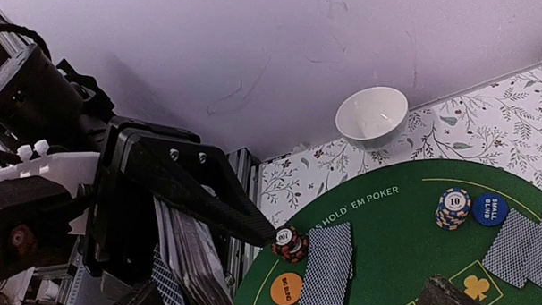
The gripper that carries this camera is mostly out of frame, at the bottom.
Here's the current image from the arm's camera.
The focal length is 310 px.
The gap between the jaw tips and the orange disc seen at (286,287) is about 31.6 centimetres.
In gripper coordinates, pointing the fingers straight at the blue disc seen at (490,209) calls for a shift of 25.5 centimetres right and 12.5 centimetres down.
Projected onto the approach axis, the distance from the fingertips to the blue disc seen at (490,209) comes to 19.0 centimetres.
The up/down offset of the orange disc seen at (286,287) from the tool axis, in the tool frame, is 24.7 centimetres down.
